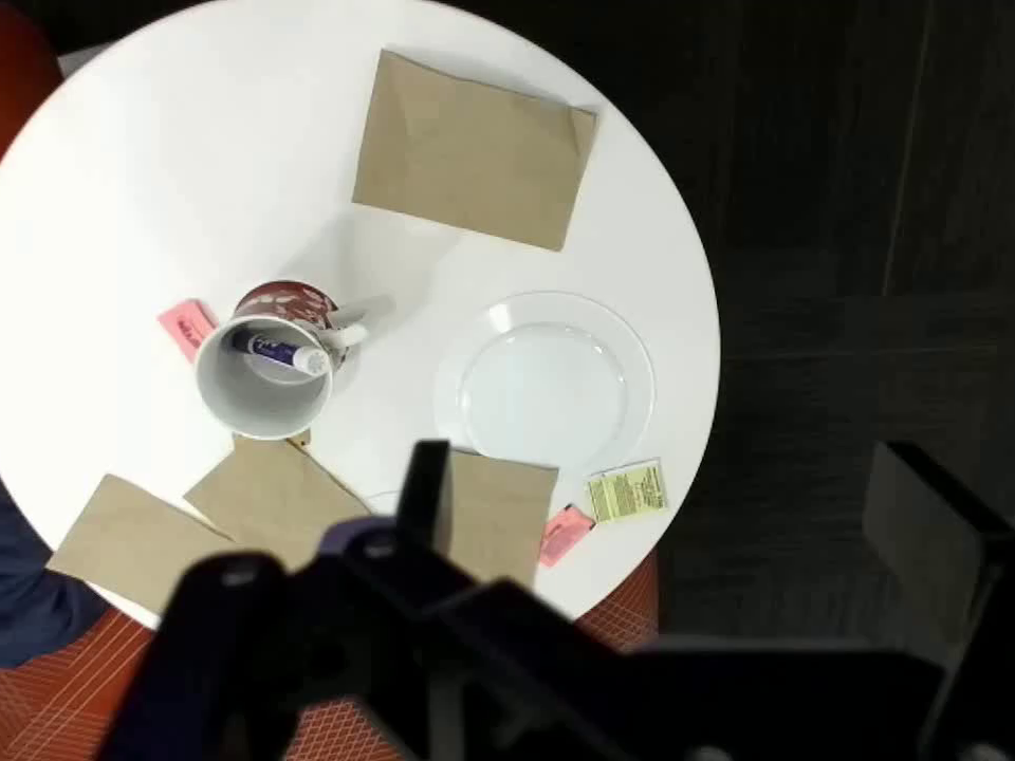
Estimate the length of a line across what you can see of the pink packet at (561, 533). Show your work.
Physical span ≈ 5.8 cm
Edge pixels: (540, 555), (582, 513)
Span in the image = √((582 - 540)² + (555 - 513)²) = 59 px
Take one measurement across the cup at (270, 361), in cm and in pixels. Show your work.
Physical span ≈ 12.7 cm
Edge pixels: (231, 428), (315, 287)
Span in the image = √((315 - 231)² + (428 - 287)²) = 164 px
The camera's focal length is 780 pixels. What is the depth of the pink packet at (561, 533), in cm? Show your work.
Depth = focal length × physical span / span in the image = 780 × 5.8 / 59 = 76.7 cm
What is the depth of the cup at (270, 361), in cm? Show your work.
Depth = focal length × physical span / span in the image = 780 × 12.7 / 164 = 60.4 cm
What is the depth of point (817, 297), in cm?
153.8
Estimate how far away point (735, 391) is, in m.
1.605
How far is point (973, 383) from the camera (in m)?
1.644
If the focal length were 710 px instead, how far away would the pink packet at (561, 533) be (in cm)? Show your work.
Depth = focal length × physical span / span in the image = 710 × 5.8 / 59 = 69.8 cm
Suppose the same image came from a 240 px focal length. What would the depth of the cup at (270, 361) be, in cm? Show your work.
Depth = focal length × physical span / span in the image = 240 × 12.7 / 164 = 18.6 cm
